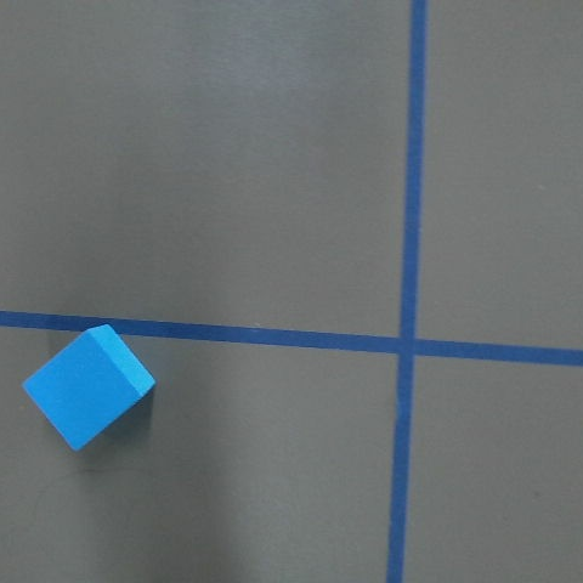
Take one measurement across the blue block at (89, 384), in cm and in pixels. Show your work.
Physical size ≈ 4.7 cm
Opposite edges: (62, 351), (116, 417)
Size in pixels = √((116 − 62)² + (417 − 351)²) = 85 px
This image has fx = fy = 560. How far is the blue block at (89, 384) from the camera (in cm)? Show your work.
Distance = focal length × physical size ÷ size in pixels = 560 × 4.7 ÷ 85 = 31.0 cm
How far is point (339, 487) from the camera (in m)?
0.355
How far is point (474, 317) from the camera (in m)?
0.352
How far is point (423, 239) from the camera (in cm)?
35.4
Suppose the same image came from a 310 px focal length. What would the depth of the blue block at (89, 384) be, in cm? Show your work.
Distance = focal length × physical size ÷ size in pixels = 310 × 4.7 ÷ 85 = 17.1 cm
